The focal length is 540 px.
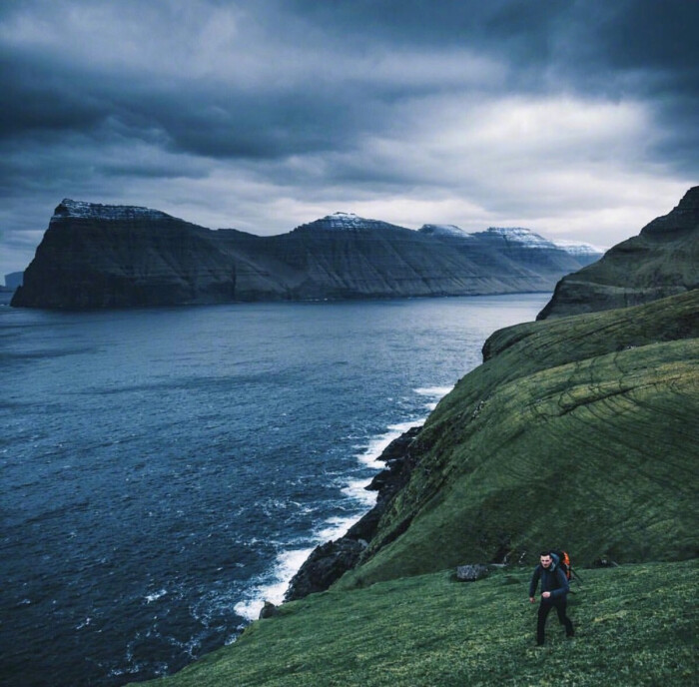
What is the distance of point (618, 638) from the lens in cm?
2045

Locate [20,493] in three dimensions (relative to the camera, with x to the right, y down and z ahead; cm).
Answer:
(-4210, 1923, 6875)

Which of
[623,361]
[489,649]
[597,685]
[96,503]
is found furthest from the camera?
[96,503]

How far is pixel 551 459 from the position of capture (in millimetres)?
43688

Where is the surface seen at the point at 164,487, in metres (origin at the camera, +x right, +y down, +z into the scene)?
(-24.67, 19.22, 71.56)

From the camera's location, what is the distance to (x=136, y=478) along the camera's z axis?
7462 cm

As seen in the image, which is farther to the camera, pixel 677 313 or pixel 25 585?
pixel 677 313

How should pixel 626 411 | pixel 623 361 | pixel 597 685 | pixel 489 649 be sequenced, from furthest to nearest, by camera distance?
pixel 623 361 → pixel 626 411 → pixel 489 649 → pixel 597 685

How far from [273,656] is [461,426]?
37523 millimetres

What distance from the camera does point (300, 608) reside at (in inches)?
1553

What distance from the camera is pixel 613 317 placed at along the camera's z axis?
7662cm

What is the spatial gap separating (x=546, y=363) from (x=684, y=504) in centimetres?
3668

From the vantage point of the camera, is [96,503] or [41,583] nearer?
[41,583]

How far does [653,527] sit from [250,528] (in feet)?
137

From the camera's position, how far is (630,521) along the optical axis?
35.8 m

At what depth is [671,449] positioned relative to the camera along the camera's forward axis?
3956cm

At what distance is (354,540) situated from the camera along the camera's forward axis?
54.1 m

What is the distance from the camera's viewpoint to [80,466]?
7862 centimetres

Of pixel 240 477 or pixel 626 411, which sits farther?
pixel 240 477

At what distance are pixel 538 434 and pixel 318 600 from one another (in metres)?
23.1

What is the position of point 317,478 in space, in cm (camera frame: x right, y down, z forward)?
(-452, 1882, 7475)

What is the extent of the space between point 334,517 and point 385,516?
10.2 metres

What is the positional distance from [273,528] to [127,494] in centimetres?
2154
